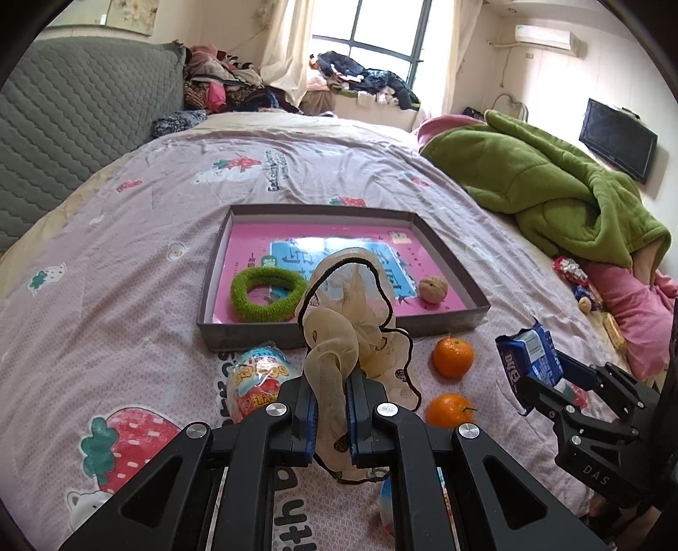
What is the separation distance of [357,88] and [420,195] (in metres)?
2.563

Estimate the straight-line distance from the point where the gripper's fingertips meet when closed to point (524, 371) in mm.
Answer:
141

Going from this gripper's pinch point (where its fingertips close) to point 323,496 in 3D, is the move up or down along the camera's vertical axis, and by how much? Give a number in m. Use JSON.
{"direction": "down", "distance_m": 0.106}

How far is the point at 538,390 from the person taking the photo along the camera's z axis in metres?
0.128

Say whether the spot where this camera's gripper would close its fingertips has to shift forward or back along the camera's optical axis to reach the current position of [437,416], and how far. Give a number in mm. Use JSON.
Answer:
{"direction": "forward", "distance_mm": 43}

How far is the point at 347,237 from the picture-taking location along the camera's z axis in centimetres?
37.7

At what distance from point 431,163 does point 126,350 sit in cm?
93.4

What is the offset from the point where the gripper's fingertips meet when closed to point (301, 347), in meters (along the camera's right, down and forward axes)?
(-0.030, 0.016, 0.098)

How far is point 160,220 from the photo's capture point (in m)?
0.338

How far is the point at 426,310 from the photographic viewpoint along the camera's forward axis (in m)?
0.284

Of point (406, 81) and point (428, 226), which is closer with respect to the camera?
point (428, 226)

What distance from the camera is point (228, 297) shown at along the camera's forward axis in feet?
0.838

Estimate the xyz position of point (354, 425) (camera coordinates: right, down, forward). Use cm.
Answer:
(0.6, 4.1, 7.3)

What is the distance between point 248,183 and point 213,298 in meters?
0.317

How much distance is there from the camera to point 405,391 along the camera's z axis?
128mm

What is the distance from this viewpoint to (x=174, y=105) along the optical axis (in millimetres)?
1013

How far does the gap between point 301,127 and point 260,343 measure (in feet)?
3.723

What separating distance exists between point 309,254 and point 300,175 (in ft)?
0.946

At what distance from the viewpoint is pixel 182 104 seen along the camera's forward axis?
1.125 metres

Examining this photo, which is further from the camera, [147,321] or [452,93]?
[452,93]

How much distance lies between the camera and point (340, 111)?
231.6 centimetres

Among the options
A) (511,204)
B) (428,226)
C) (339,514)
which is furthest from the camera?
(511,204)

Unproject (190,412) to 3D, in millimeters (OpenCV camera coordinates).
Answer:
(-112, 94, 164)

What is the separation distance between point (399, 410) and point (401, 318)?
0.160m

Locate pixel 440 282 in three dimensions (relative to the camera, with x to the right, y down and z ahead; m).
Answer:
(0.120, -0.009, 0.282)

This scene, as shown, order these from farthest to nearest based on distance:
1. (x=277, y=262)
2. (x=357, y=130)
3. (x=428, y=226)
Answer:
(x=357, y=130)
(x=428, y=226)
(x=277, y=262)

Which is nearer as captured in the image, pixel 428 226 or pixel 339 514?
pixel 339 514
